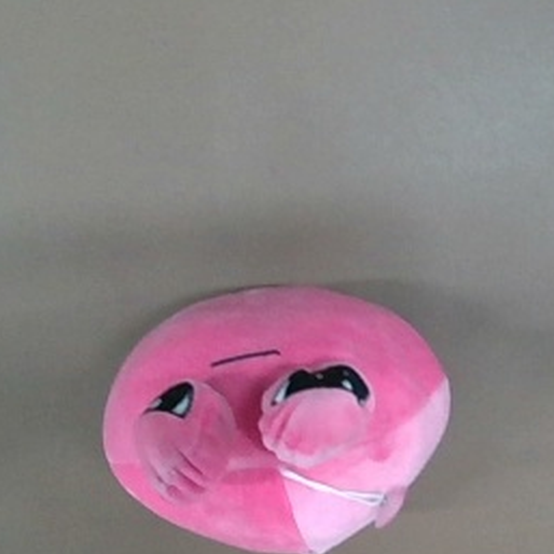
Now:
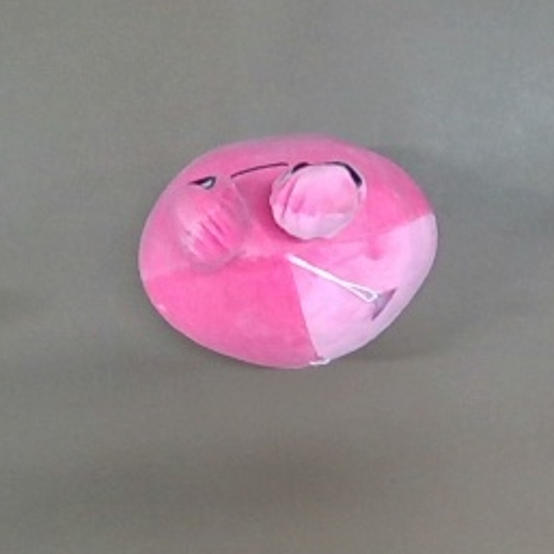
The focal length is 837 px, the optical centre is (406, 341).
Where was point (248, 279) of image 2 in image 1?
[233, 489]
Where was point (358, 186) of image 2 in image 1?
[365, 403]
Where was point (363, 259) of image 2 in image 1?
[367, 463]
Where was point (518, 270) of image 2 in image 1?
[536, 417]
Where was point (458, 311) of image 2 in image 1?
[467, 461]
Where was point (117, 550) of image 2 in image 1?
out of view
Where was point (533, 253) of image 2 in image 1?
out of view
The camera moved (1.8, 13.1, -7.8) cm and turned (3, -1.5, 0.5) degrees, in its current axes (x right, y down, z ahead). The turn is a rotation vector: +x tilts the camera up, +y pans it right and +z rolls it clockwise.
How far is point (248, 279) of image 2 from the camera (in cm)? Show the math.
Match in image 1: (233, 489)
Lens distortion: small
Corrected for the turn = (233, 489) rotated by (-3, 1.5, -0.5) degrees = (255, 535)
Shift in y = 535 - 279 = 256 px
Pixels from centre = 535 - 341 = 194 px
Depth = (focal length * move down - pixels from centre * move ahead) / shift = (837 * 13.1 - 194 * (-7.8)) / 256 = (10964.7 - (-1513.2)) / 256 = 12477.9 / 256 = 48.7 cm
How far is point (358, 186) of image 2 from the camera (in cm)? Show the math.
Match in image 1: (365, 403)
Lens distortion: small
Corrected for the turn = (365, 403) rotated by (-3, 1.5, -0.5) degrees = (388, 447)
Shift in y = 447 - 186 = 261 px
Pixels from centre = 447 - 341 = 106 px
Depth = (focal length * move down - pixels from centre * move ahead) / shift = (837 * 13.1 - 106 * (-7.8)) / 261 = (10964.7 - (-826.8)) / 261 = 11791.5 / 261 = 45.2 cm
